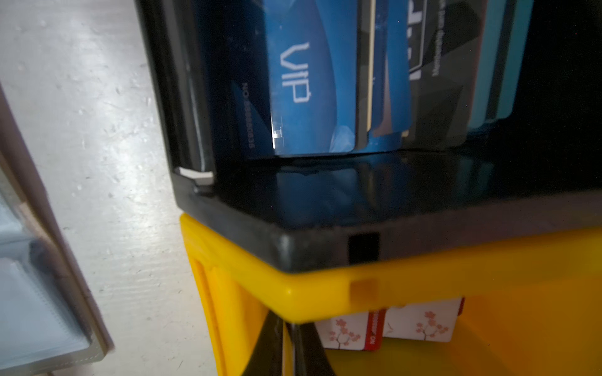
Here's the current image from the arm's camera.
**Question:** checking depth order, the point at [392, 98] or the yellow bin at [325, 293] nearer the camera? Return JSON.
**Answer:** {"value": "yellow bin at [325, 293]"}

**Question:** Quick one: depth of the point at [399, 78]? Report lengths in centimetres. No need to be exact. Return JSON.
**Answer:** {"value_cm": 9}

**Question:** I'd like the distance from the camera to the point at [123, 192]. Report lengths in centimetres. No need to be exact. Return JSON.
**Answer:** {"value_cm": 11}

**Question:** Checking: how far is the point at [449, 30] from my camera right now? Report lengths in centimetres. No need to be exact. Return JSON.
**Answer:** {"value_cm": 8}

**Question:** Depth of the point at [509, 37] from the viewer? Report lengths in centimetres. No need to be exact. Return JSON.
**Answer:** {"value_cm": 9}

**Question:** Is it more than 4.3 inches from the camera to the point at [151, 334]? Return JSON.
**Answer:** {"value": true}

